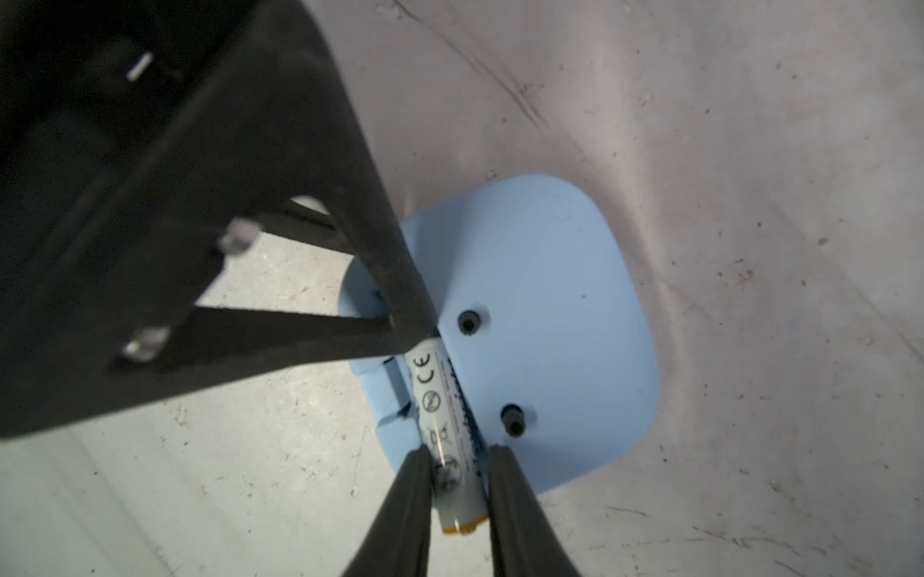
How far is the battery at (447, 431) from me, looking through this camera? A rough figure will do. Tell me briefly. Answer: From the lens, the battery at (447, 431) is about 0.09 metres away.
